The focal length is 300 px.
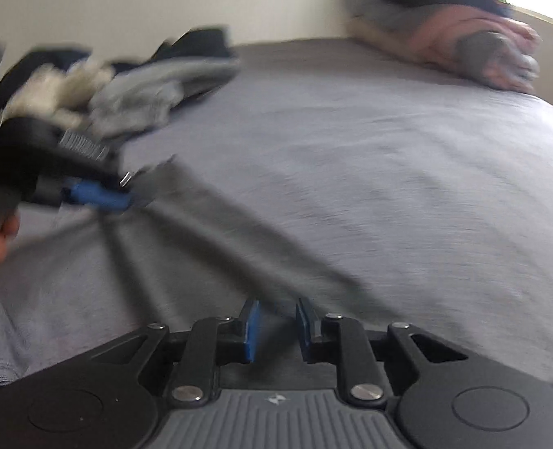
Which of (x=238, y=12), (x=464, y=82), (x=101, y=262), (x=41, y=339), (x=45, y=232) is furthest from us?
(x=238, y=12)

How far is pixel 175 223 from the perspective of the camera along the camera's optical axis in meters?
0.248

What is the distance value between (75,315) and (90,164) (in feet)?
0.353

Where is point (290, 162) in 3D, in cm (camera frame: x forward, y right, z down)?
(31.8, 1.5, -6.6)

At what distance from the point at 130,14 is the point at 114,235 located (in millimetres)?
1401

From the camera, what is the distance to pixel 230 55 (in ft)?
1.997

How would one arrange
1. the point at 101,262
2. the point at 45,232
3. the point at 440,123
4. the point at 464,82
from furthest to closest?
the point at 464,82 > the point at 440,123 > the point at 45,232 > the point at 101,262

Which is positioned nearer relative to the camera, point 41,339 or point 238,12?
point 41,339

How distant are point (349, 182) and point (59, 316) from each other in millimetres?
280

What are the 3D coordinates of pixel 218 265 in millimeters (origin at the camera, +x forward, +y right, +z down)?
(213, -42, 29)

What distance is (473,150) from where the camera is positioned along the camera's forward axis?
36.3cm

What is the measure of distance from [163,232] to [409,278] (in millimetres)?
196

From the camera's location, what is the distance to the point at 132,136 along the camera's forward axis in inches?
15.15

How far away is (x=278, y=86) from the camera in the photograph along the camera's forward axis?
1.791ft

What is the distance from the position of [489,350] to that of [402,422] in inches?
6.42

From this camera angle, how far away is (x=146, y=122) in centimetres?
37.8

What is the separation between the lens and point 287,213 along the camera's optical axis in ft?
0.835

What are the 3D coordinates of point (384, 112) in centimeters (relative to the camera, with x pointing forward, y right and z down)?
(44.7, 17.4, -18.1)

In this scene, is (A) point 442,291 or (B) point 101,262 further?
(B) point 101,262

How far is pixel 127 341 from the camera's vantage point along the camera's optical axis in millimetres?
75

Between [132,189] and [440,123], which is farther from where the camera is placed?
[440,123]

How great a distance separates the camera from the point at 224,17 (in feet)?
4.327
